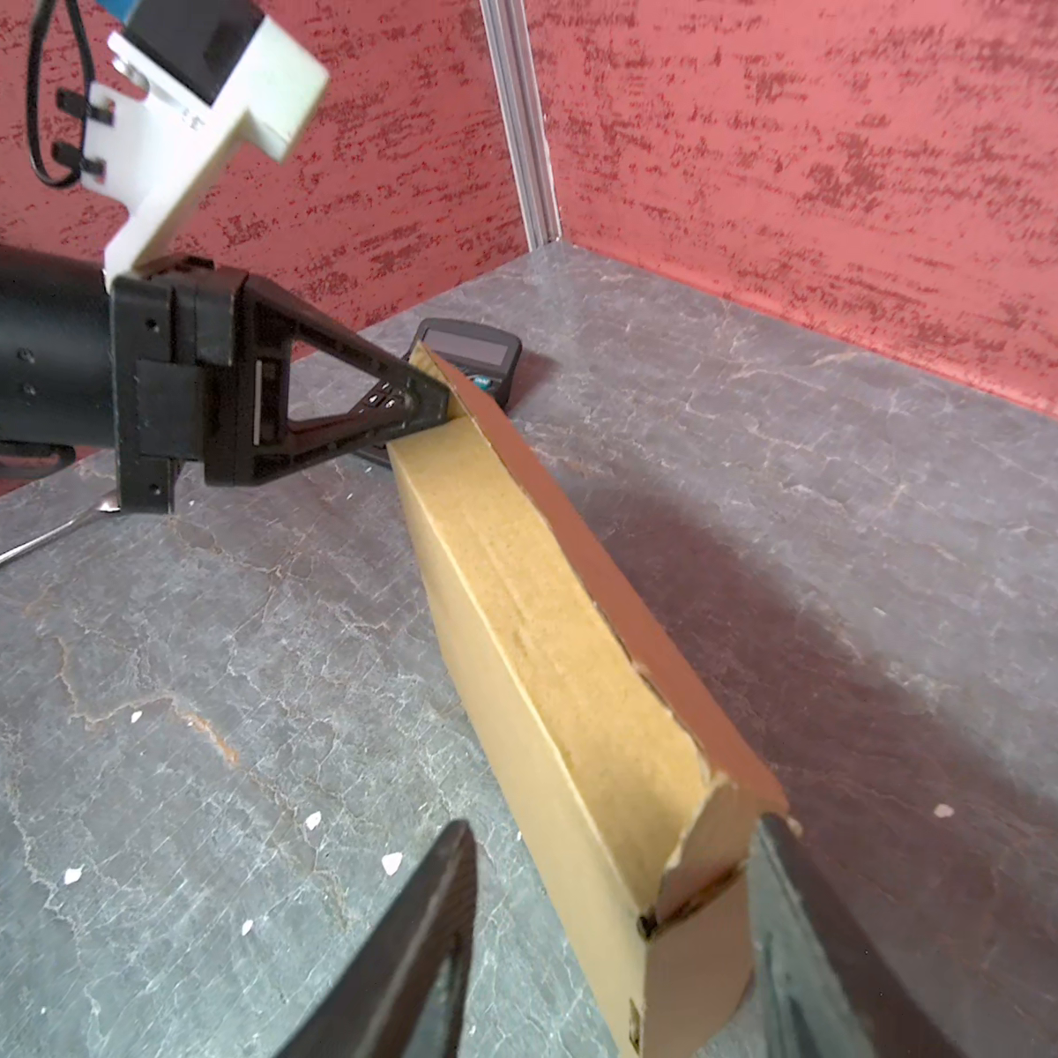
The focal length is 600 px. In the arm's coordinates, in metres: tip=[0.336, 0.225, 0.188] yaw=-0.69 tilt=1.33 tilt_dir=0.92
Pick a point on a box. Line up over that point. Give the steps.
Box: at (546, 640)
Where the gripper would land: (625, 936)
Offset right in the image ≈ -0.020 m
Offset up in the image ≈ 0.067 m
Image right, in the arm's axes = (cos(yaw), sin(yaw)) = (cos(-0.69), sin(-0.69)) = (0.771, -0.637)
Image up, in the arm's axes = (-sin(yaw), cos(yaw)) = (0.637, 0.771)
Move = offset right · image right + offset up · image up = -0.020 · (0.771, -0.637) + 0.067 · (0.637, 0.771) = (0.027, 0.064) m
Goal = tip + move = (0.336, 0.225) + (0.027, 0.064) = (0.363, 0.289) m
Distance to move = √(0.027² + 0.064²) = 0.069 m
Already lined up (within 0.02 m)? 0.069 ≥ 0.02, so no
